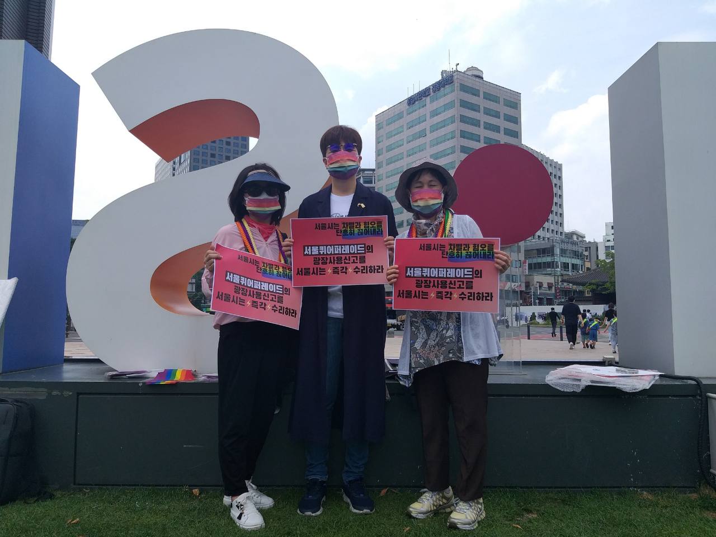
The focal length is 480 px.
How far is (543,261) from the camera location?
241ft

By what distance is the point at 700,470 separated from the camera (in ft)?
9.71

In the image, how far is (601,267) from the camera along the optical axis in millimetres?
44250

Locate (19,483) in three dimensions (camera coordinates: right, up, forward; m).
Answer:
(-2.04, -1.29, 2.88)

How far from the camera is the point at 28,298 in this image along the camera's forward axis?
3908 mm

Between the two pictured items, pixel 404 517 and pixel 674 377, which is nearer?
pixel 404 517

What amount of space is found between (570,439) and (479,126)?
62.4 meters

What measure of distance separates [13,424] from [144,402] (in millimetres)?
713

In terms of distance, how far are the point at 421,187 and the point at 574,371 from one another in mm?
1551

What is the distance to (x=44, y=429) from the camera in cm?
311

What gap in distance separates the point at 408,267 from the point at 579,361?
214 cm

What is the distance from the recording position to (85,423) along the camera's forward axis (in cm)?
312

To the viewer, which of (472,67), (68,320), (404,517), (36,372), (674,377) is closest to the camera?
(404,517)

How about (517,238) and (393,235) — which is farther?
(517,238)

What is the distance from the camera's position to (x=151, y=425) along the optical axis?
311 cm

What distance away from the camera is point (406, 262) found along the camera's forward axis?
2.72m

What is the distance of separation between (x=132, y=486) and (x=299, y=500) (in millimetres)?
1115

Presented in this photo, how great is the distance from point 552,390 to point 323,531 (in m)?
1.64

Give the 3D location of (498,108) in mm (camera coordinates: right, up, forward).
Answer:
(18515, 21092, 62938)

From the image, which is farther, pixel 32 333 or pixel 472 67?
pixel 472 67

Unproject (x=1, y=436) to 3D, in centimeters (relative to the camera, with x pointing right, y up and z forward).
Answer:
(-209, -98, 281)

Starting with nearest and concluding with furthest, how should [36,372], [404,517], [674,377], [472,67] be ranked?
1. [404,517]
2. [674,377]
3. [36,372]
4. [472,67]

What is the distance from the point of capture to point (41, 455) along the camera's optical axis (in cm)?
308
